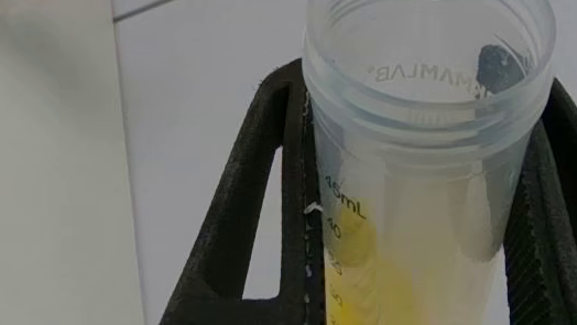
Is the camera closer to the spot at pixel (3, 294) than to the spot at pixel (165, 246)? yes
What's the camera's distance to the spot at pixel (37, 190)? about 0.336 m
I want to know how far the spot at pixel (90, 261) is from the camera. about 0.358 m
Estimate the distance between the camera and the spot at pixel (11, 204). about 0.318 m
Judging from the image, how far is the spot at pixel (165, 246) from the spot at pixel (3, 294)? about 0.107 m
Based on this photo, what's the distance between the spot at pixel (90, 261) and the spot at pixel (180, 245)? about 0.049 m
